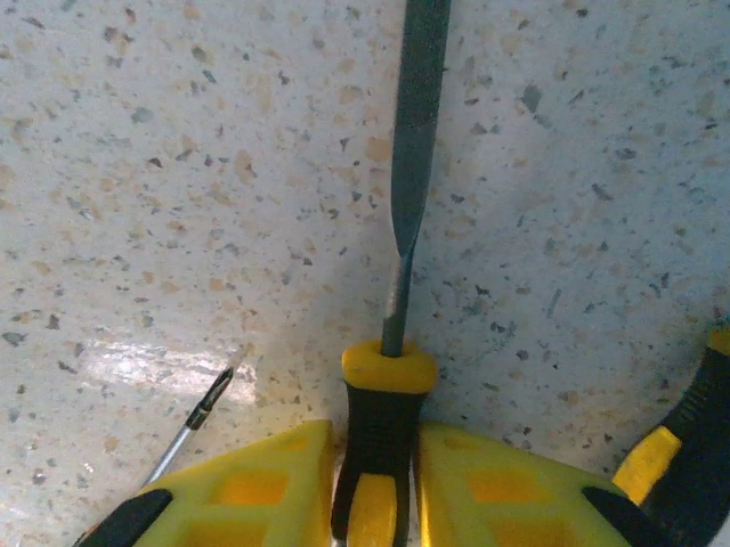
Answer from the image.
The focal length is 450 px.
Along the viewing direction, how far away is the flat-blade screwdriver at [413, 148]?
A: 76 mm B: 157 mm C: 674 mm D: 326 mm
A
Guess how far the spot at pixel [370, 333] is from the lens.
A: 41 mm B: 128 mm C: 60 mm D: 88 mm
D
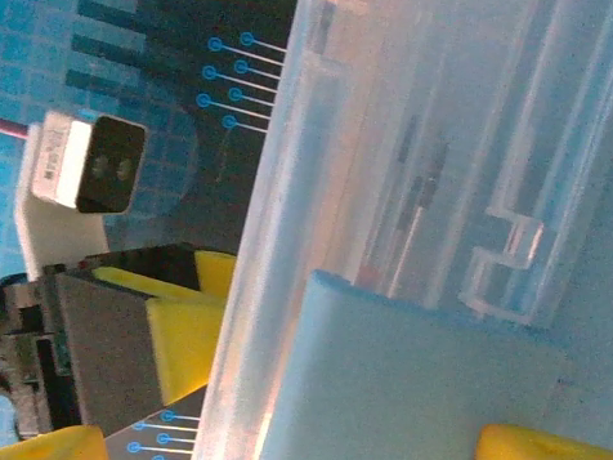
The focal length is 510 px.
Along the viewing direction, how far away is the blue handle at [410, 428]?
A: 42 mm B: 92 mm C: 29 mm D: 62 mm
B
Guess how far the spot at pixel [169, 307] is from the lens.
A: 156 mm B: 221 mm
A
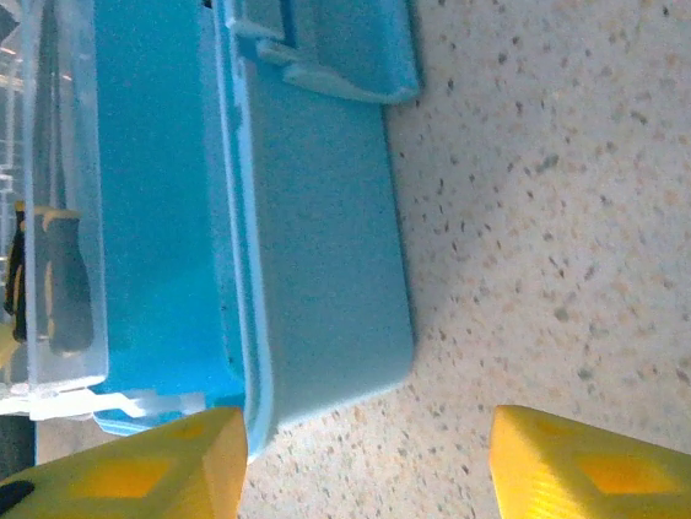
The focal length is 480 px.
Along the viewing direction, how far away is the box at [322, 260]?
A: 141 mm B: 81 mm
A
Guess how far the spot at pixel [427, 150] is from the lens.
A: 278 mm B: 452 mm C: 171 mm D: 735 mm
C
